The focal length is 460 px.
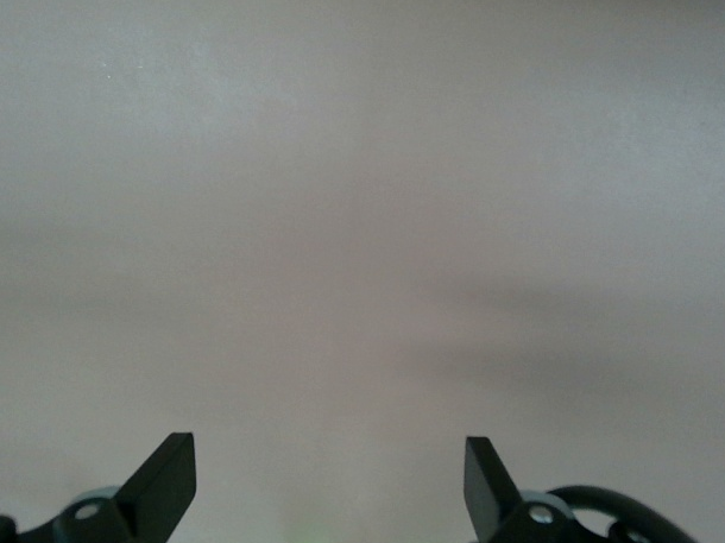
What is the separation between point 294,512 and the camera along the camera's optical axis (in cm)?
63.3

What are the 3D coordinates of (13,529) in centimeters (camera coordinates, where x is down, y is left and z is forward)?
(6.5, 8.8, 11.5)

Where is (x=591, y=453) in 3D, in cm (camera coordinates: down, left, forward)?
(23.8, -29.9, 59.2)

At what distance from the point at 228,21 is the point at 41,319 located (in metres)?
0.438

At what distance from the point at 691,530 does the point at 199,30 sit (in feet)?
2.890

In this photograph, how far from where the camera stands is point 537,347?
0.568 metres

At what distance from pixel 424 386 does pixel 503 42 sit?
0.413 m

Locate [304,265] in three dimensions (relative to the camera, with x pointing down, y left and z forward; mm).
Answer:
(-7, 70, 560)

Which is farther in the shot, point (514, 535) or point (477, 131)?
point (477, 131)

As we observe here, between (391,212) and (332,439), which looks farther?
(332,439)

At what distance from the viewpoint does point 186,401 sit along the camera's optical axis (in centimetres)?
60.3

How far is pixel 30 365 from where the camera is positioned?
603 millimetres

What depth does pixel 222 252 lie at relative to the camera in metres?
0.561

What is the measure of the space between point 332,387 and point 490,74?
41.8 cm

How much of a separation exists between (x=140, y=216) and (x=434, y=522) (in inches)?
21.95

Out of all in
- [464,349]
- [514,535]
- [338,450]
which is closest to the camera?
[514,535]

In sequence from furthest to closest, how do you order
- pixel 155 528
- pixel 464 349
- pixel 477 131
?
pixel 464 349 → pixel 477 131 → pixel 155 528

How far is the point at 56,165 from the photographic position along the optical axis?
54.7cm

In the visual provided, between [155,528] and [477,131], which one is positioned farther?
[477,131]

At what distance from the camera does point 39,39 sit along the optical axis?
0.519 m

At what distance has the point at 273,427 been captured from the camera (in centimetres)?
60.6

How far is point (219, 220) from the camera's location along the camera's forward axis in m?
0.555
